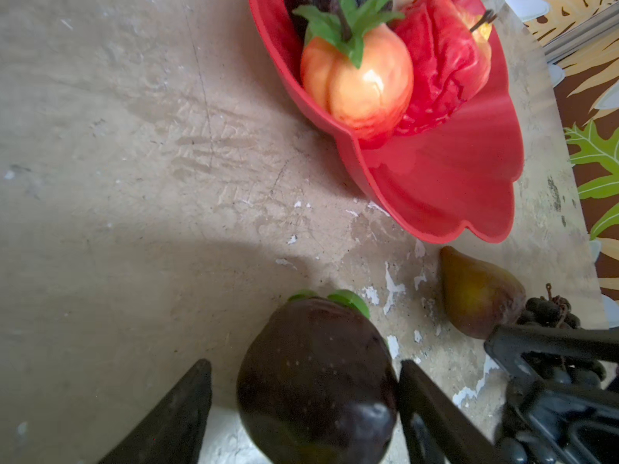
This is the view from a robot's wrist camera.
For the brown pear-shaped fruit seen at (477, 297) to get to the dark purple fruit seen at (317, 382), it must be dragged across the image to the left.
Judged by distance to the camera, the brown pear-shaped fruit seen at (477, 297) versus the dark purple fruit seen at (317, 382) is farther.
